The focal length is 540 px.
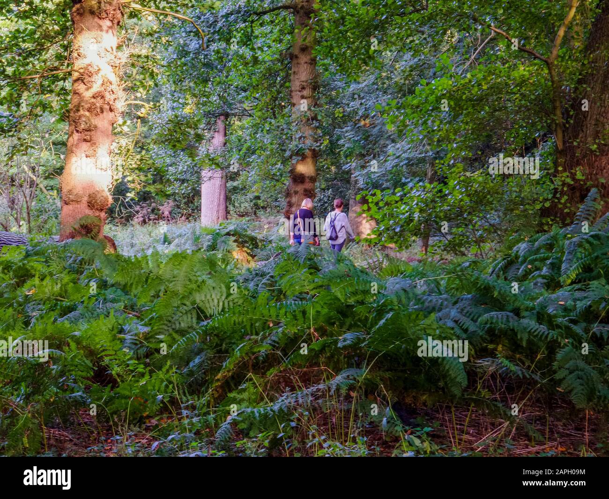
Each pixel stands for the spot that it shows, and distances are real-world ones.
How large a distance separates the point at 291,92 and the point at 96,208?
6080mm

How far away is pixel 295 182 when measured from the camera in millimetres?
11586

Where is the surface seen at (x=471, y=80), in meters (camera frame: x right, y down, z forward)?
(2.23, -2.25, 7.21)

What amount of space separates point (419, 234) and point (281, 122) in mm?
6374

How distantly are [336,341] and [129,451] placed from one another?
1.49 metres

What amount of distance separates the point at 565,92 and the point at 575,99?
157 millimetres

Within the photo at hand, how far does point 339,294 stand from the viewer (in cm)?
404

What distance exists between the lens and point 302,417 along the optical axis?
10.7ft

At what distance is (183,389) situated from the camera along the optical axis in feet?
12.1

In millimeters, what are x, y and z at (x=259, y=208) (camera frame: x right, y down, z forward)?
(-2426, -2236, 29281)

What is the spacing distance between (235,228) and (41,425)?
9.48m

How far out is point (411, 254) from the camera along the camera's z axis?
16484mm

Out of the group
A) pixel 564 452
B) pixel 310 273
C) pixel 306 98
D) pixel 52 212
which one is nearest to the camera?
pixel 564 452

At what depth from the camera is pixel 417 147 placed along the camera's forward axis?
48.3 ft

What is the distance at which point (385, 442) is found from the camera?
316 centimetres

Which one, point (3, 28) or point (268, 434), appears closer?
point (268, 434)

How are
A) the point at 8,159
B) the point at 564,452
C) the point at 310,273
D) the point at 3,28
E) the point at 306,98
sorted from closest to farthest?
1. the point at 564,452
2. the point at 310,273
3. the point at 8,159
4. the point at 306,98
5. the point at 3,28

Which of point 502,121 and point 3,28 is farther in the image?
point 3,28

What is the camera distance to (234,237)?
1207 centimetres

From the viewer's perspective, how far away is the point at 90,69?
23.1 ft

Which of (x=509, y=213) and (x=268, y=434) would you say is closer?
(x=268, y=434)

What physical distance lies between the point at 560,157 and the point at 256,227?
45.2 feet

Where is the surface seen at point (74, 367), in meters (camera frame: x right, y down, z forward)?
(-1.56, 0.79, 3.65)
